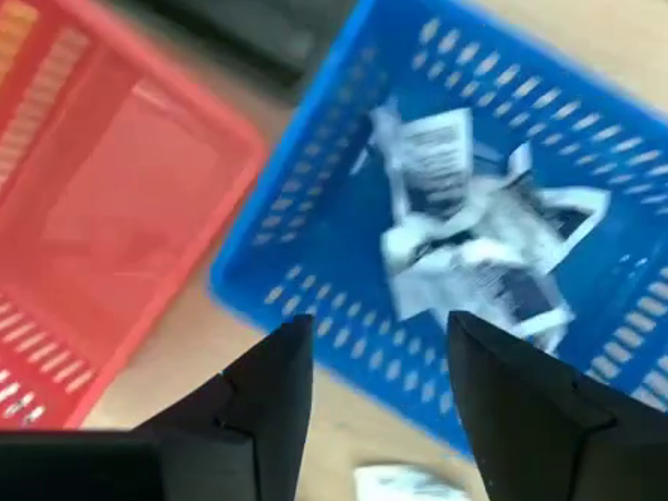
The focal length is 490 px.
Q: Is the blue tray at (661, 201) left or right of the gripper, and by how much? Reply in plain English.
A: Seen from the wrist camera, the blue tray at (661, 201) is offset from the fingertips by 105 mm to the right.
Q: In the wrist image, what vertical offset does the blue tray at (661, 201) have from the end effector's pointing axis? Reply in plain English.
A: In the tool frame, the up-or-down offset from the tool line to the blue tray at (661, 201) is 12 mm up.
